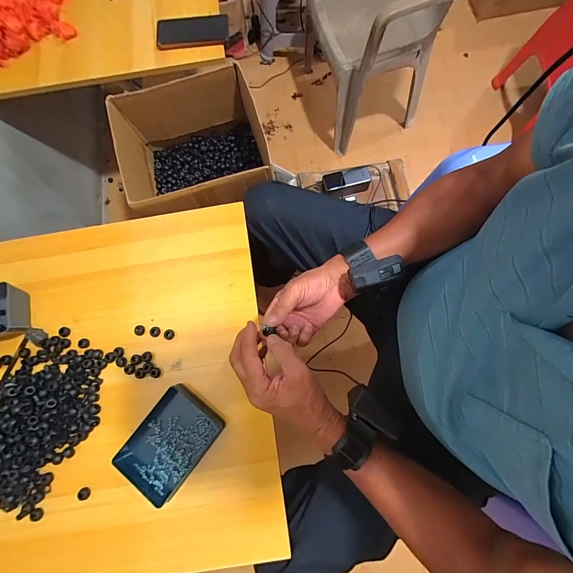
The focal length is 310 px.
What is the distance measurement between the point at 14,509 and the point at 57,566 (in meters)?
0.113

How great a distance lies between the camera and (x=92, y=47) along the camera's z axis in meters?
0.730

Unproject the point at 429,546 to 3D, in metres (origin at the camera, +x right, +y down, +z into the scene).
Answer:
(0.147, 0.268, 0.315)

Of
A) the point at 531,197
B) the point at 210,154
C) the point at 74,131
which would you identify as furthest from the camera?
the point at 74,131

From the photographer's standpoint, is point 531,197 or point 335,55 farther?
point 335,55

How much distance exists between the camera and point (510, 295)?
23.3 cm

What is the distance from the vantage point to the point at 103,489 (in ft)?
1.632

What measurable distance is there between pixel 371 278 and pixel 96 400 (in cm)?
49.6

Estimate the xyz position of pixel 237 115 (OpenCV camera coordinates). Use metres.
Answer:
(-0.121, -0.426, 0.764)

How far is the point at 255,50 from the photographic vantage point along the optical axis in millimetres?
1324

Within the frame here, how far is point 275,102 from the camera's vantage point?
4.080 ft

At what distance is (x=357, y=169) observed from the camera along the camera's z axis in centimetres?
84.9

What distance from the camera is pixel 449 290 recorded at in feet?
1.021

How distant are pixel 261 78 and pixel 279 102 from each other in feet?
0.504

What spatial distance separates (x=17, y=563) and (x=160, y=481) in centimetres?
25.7

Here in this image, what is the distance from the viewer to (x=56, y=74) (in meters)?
0.711

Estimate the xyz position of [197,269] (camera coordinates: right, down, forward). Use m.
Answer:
(-0.167, -0.031, 0.575)

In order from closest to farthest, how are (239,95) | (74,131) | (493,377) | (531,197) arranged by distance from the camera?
1. (531,197)
2. (493,377)
3. (239,95)
4. (74,131)

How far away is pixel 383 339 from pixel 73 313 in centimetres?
57.7

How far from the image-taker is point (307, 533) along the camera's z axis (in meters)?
0.466

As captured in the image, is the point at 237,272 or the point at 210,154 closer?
the point at 237,272

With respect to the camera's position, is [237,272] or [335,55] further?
[335,55]

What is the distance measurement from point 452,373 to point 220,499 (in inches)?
16.25
